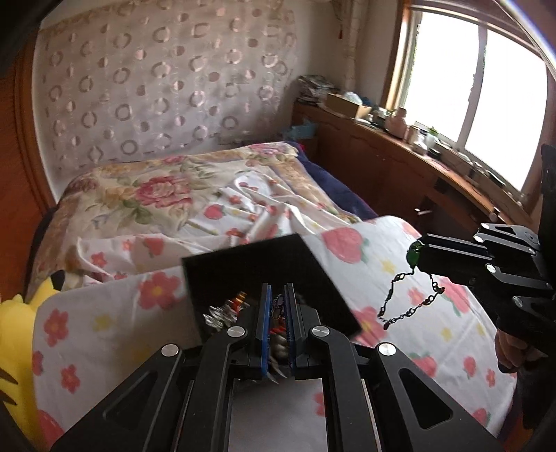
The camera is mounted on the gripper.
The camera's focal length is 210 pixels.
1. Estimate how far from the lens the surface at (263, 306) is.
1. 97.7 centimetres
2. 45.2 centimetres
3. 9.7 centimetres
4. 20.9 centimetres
3
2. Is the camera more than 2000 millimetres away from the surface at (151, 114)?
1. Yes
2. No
2
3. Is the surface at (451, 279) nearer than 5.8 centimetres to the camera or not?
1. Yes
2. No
2
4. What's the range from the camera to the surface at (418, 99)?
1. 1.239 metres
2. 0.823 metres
1
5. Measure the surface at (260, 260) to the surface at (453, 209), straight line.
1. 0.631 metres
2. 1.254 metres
2
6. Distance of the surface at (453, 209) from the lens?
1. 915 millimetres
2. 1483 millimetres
1
